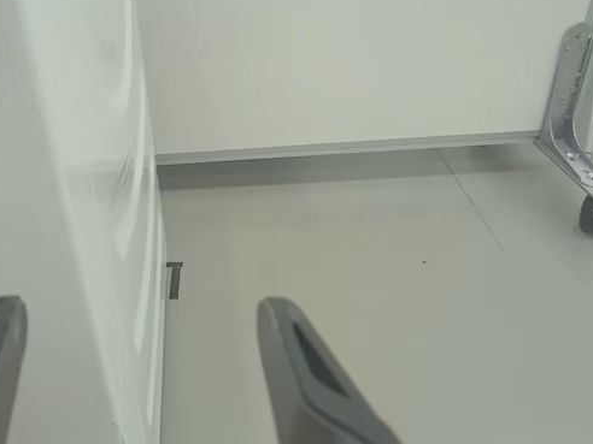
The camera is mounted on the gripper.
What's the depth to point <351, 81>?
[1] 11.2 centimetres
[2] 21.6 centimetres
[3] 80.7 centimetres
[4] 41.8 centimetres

[3]

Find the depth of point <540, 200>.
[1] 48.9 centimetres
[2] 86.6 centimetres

[2]

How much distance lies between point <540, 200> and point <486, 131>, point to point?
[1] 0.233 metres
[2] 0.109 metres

[2]

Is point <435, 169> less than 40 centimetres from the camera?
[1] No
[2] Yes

[1]

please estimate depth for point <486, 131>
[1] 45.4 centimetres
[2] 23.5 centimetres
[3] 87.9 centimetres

[3]

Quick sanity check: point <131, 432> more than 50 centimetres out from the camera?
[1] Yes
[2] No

[2]

